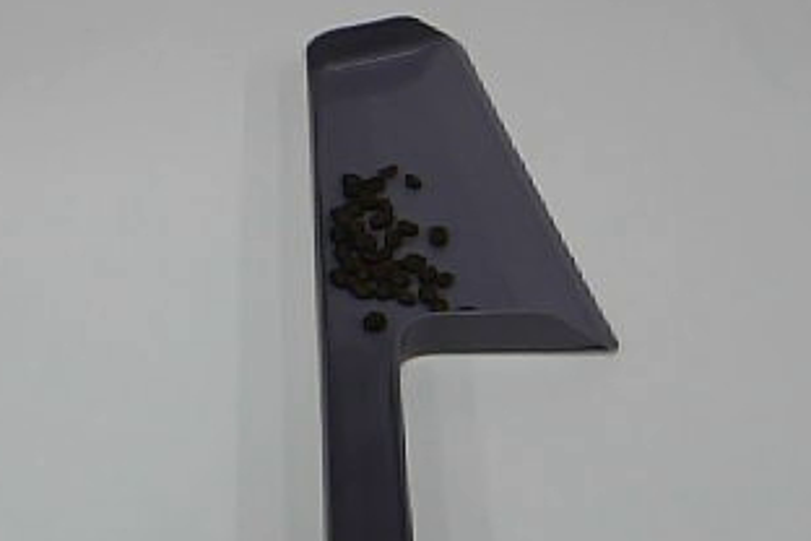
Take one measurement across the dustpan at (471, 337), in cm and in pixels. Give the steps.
True size ≈ 11.5 cm
Opposite edges: (320, 344), (611, 331)
Apparent size = √((611 − 320)² + (344 − 331)²) = 291 px
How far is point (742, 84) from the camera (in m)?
0.616
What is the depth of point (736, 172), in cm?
57.4
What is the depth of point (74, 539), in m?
0.442
